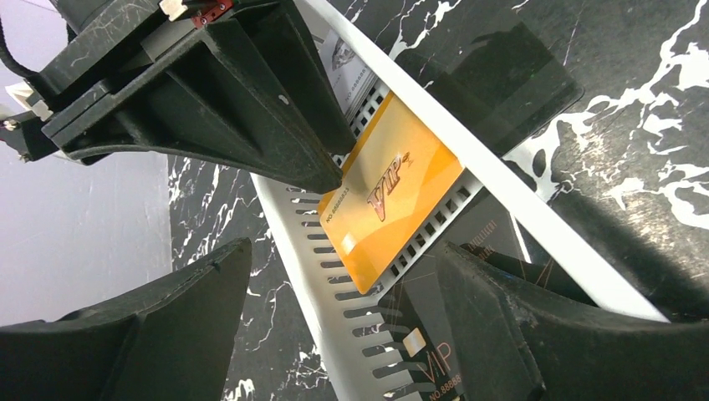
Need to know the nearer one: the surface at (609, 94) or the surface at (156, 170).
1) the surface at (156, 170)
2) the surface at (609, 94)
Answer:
2) the surface at (609, 94)
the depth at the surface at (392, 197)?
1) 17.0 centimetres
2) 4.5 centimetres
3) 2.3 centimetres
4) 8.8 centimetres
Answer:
1) 17.0 centimetres
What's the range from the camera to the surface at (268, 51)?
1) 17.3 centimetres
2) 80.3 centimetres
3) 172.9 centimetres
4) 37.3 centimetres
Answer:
1) 17.3 centimetres
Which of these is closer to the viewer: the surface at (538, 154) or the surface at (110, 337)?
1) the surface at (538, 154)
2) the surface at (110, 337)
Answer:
2) the surface at (110, 337)
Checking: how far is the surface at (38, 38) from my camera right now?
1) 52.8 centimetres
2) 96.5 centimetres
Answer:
1) 52.8 centimetres
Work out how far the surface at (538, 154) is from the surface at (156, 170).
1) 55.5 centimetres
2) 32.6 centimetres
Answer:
1) 55.5 centimetres
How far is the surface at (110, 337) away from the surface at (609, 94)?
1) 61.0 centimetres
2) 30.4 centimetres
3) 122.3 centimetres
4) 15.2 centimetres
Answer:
4) 15.2 centimetres
